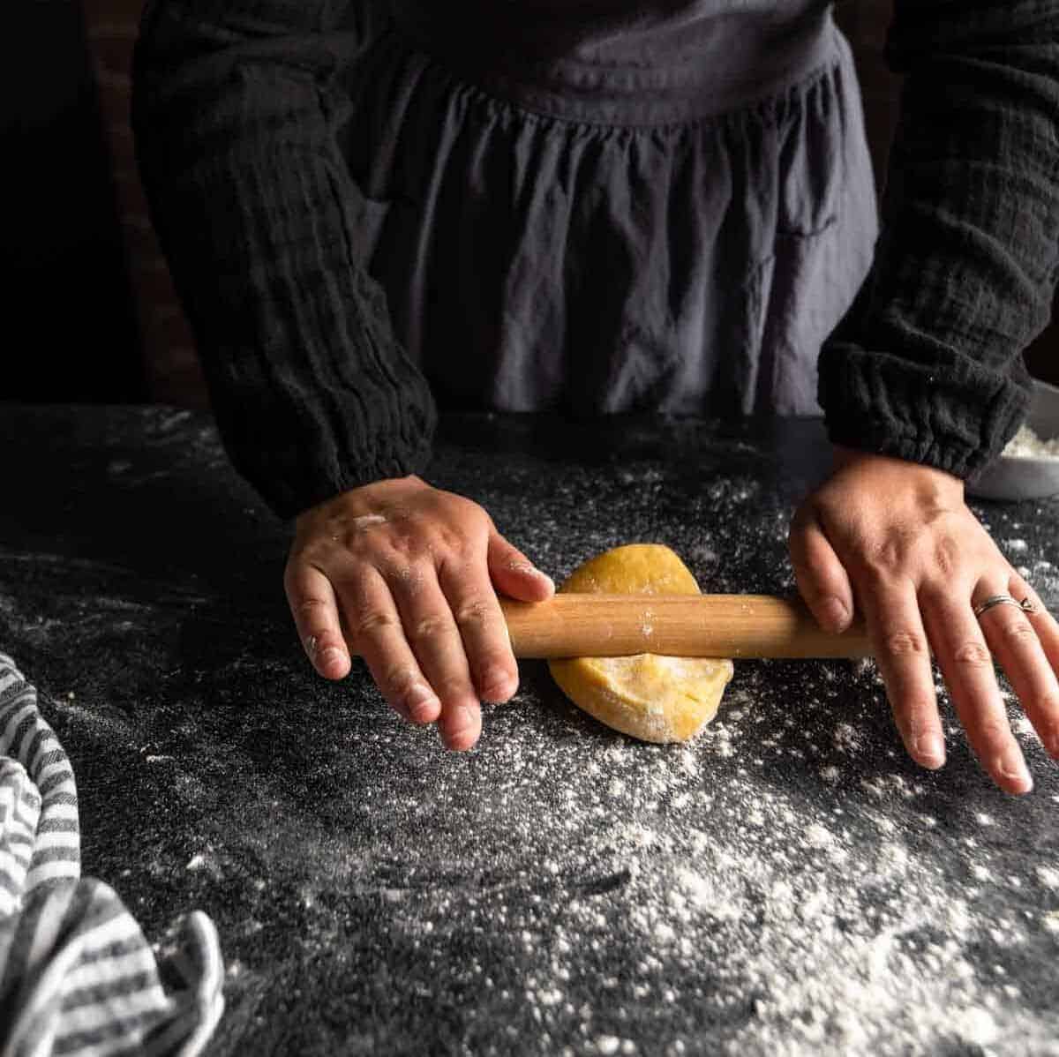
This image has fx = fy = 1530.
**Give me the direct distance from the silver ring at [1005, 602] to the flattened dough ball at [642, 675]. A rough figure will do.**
around 22 cm

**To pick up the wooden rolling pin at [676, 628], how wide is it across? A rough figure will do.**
around 3 cm

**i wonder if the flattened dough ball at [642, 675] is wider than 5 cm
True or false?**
true

